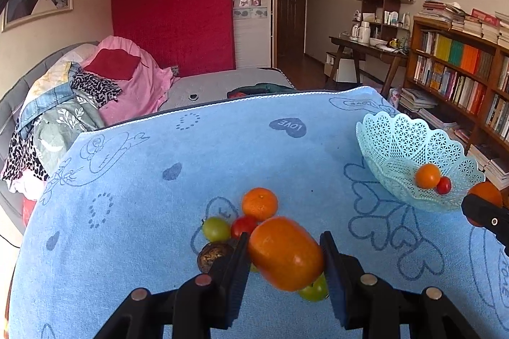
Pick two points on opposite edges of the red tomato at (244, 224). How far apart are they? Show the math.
Physical size ≈ 2.9 cm
Endpoints: (234, 237), (252, 216)
Apparent size = √((252 - 234)² + (237 - 216)²) = 28 px
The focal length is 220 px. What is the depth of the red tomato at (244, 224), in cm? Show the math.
Distance = focal length × physical size / apparent size = 220 × 2.9 / 28 = 22.8 cm
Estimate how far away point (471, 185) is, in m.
0.245
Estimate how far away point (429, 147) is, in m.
0.326
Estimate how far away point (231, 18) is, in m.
2.254
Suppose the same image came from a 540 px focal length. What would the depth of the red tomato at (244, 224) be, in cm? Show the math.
Distance = focal length × physical size / apparent size = 540 × 2.9 / 28 = 55.9 cm
